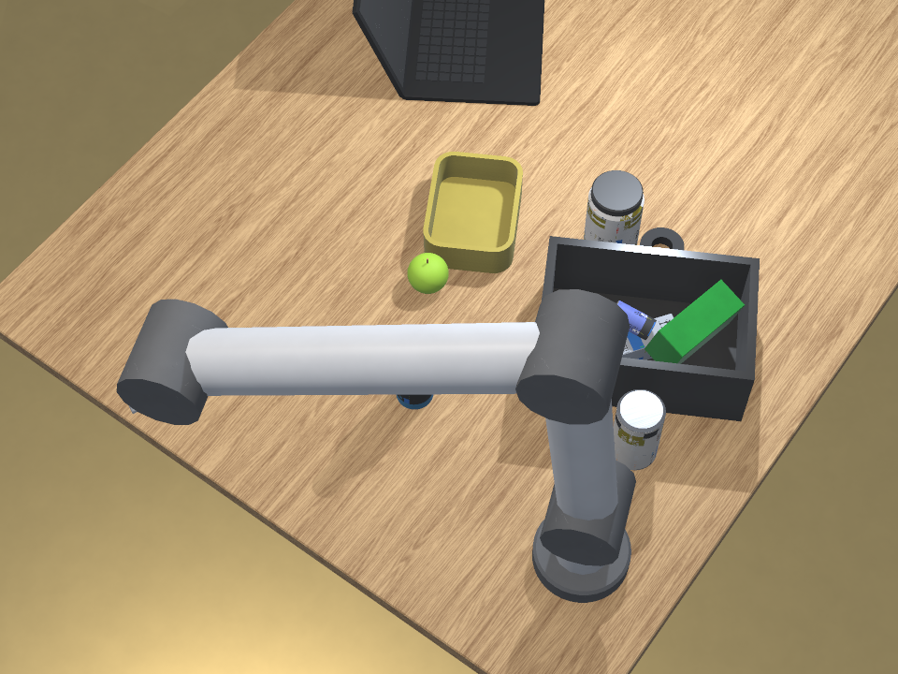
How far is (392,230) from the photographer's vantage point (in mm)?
2396

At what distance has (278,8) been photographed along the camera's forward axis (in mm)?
3563

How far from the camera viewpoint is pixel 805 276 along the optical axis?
2.35 m

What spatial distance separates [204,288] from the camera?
2.35 m

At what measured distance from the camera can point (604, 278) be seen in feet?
7.53

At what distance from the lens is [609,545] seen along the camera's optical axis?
192.4cm

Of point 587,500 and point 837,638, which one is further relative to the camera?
point 837,638

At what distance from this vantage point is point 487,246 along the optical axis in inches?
93.53

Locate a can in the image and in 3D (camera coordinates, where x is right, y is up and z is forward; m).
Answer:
(638, 428), at (0.252, -0.121, 2.080)

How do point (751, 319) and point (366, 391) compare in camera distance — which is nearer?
point (366, 391)

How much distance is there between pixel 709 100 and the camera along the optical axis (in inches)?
99.28

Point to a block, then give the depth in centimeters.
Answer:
(695, 325), 217.2 centimeters

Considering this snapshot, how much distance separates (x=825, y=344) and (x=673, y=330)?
27.0 centimetres

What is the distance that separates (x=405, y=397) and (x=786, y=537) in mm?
1000

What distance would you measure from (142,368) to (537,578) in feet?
2.14

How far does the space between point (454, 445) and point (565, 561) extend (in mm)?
255

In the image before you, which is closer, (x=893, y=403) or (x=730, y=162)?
(x=730, y=162)

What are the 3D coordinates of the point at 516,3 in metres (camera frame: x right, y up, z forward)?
(0.114, 0.559, 2.617)

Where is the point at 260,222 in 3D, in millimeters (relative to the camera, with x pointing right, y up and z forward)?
(-290, 177, 2406)
